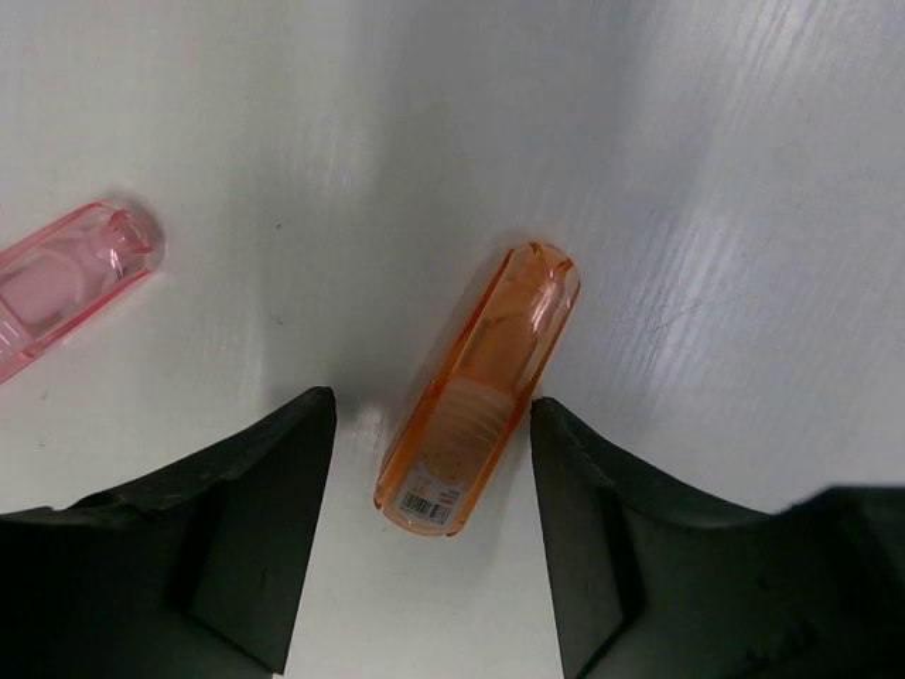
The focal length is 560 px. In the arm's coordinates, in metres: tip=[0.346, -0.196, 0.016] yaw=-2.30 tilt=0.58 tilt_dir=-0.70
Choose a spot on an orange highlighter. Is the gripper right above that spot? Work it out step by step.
Orange highlighter: at (447, 451)
Going straight down, the gripper lands at: (429, 406)
Gap right in the picture ≈ 0.005 m
Gap up in the picture ≈ -0.009 m
Picture right, in the arm's axes = (cos(yaw), sin(yaw)) = (cos(-2.30), sin(-2.30)) = (-0.666, -0.746)
Picture up, in the arm's axes = (-sin(yaw), cos(yaw)) = (0.746, -0.666)
Move = gap right * picture right + gap up * picture up = 0.005 * (-0.666, -0.746) + (-0.009) * (0.746, -0.666) = (-0.010, 0.002) m
New position = tip + move = (0.346, -0.196) + (-0.010, 0.002) = (0.336, -0.194) m
Length of the move = sqrt((-0.010)^2 + 0.002^2) = 0.010 m
Lined up (within 0.02 m)? 0.010 < 0.02, so yes
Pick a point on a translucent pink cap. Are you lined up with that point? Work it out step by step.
Translucent pink cap: at (71, 268)
Going straight down, the gripper lands at: (429, 406)
Gap right in the picture ≈ -0.085 m
Gap up in the picture ≈ 0.038 m
Picture right, in the arm's axes = (cos(yaw), sin(yaw)) = (cos(-2.30), sin(-2.30)) = (-0.666, -0.746)
Picture up, in the arm's axes = (-sin(yaw), cos(yaw)) = (0.746, -0.666)
Move = gap right * picture right + gap up * picture up = -0.085 * (-0.666, -0.746) + 0.038 * (0.746, -0.666) = (0.085, 0.038) m
New position = tip + move = (0.346, -0.196) + (0.085, 0.038) = (0.431, -0.158) m
Length of the move = sqrt(0.085^2 + 0.038^2) = 0.093 m
Lined up (within 0.02 m)? 0.093 >= 0.02, so no
